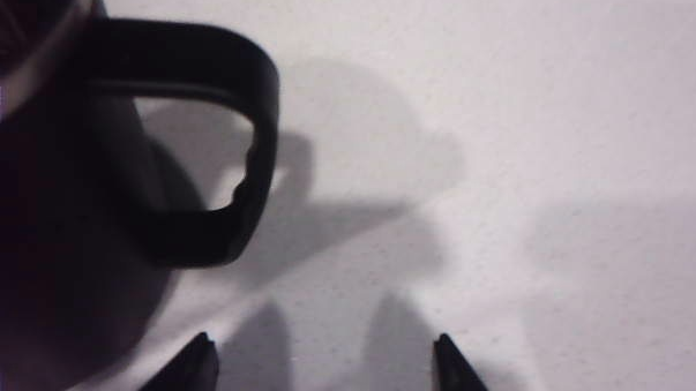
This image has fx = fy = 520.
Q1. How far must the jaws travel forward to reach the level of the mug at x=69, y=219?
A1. 1.6cm

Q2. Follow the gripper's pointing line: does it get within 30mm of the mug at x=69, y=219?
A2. no

